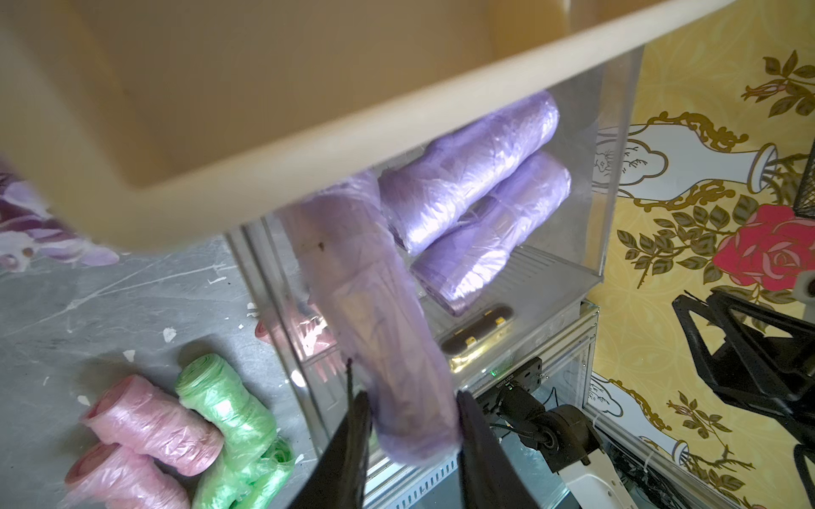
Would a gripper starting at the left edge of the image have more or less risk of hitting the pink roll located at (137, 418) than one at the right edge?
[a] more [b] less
a
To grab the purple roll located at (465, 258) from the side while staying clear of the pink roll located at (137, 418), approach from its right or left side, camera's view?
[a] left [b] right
b
